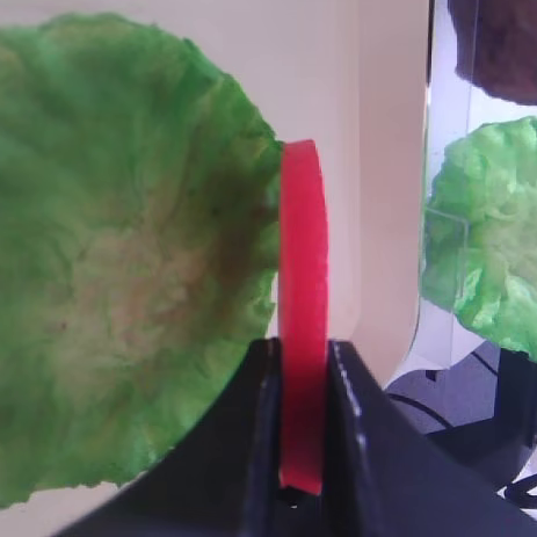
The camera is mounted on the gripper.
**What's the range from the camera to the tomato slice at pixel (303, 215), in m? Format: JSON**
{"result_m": 0.102}

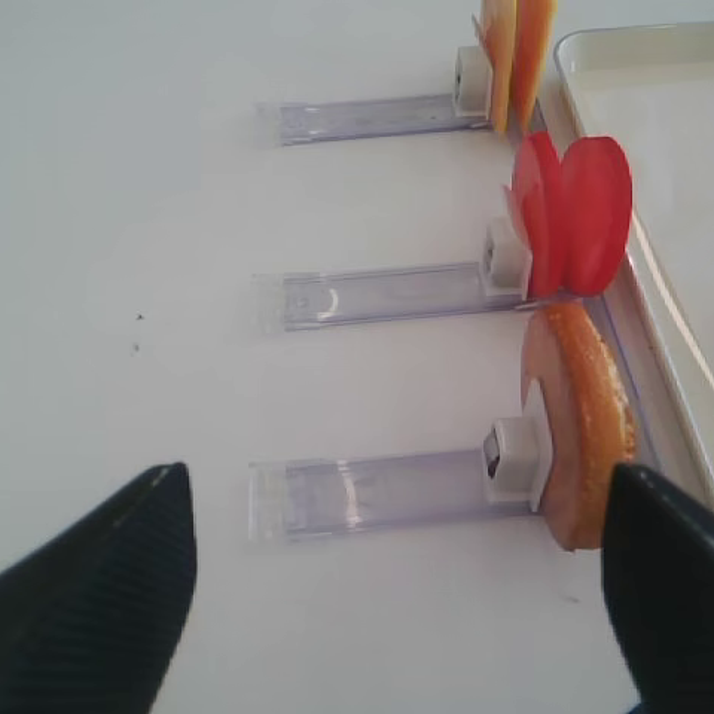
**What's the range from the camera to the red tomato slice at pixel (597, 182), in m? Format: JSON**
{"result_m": 0.338}

